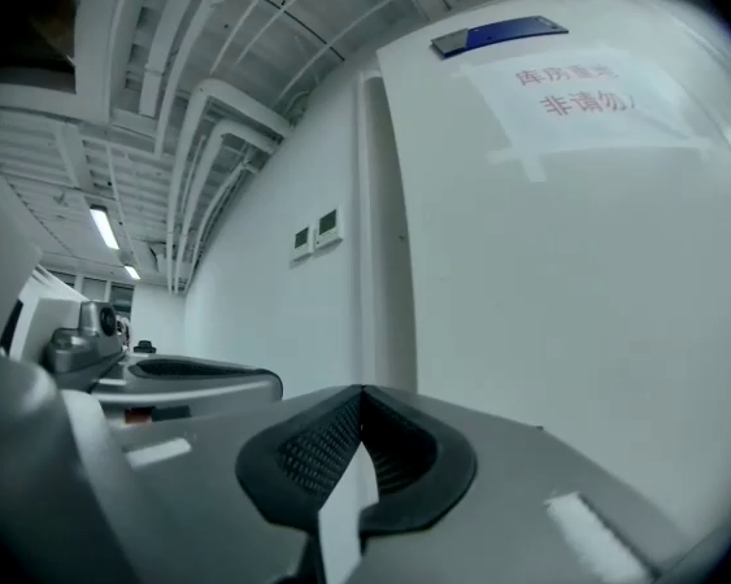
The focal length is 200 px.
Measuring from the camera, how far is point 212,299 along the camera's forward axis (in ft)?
4.004

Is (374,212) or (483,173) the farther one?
(374,212)

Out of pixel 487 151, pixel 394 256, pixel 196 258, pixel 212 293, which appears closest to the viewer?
pixel 487 151

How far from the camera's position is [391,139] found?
13.08 inches

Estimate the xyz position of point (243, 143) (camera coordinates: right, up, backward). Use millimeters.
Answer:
(-677, 826, -830)

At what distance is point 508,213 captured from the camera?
0.543 ft

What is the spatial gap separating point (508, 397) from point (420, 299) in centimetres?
13.2

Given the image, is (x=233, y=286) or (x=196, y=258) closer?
(x=233, y=286)

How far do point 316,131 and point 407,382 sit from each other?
81.0cm

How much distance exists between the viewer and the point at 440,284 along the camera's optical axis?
20.0 centimetres

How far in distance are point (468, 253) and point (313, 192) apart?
46.6cm

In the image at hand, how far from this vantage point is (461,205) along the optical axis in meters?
0.196

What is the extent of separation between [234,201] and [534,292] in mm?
1754

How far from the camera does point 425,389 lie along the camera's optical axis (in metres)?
0.188

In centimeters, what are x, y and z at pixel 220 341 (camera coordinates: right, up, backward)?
(-82.9, -28.6, -95.3)

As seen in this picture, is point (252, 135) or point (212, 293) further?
point (212, 293)

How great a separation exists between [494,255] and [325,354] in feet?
1.105

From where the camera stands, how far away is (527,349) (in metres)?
0.143

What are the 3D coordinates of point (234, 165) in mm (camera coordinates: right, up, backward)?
(-825, 798, -974)

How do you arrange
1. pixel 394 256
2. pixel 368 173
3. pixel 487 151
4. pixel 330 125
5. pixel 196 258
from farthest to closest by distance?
1. pixel 196 258
2. pixel 330 125
3. pixel 368 173
4. pixel 394 256
5. pixel 487 151

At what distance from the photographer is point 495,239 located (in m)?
0.172

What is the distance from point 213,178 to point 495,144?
168.1 cm

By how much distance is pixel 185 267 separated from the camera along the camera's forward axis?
233.4 centimetres
